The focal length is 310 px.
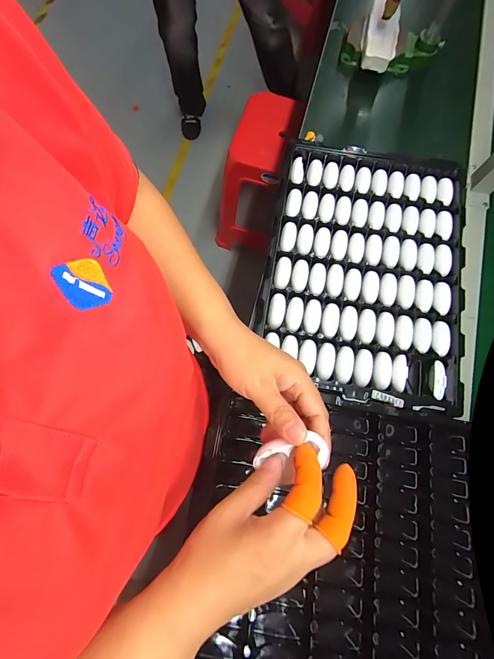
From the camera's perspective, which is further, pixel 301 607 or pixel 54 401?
pixel 301 607

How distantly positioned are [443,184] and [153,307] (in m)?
0.636

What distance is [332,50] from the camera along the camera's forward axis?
2.478 feet

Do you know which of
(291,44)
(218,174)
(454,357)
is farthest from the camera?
(218,174)

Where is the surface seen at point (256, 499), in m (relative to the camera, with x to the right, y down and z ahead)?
(0.007, 0.127, 0.235)

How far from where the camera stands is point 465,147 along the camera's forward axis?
2.661 ft

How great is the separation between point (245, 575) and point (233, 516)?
3.5 cm

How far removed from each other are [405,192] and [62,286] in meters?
0.626

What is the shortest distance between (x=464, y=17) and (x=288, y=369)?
0.850 meters

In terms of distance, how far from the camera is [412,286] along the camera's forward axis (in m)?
0.546

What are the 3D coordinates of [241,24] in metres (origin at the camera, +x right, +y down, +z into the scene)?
(-0.023, -1.284, 1.320)

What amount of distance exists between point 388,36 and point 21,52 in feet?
2.732

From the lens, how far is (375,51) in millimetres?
644

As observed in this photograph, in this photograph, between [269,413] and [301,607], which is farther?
[301,607]

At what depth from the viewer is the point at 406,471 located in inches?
17.50

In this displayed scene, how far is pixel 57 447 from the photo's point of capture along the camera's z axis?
0.147m

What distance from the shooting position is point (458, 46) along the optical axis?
2.202 ft

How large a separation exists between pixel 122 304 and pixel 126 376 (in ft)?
0.132

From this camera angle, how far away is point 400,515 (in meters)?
0.428

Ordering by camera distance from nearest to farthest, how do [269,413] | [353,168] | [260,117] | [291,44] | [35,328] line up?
1. [35,328]
2. [269,413]
3. [353,168]
4. [260,117]
5. [291,44]

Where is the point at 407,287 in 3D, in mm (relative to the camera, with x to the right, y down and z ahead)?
(280, -73, 545)

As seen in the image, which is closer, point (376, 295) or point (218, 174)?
point (376, 295)

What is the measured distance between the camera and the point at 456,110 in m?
0.765
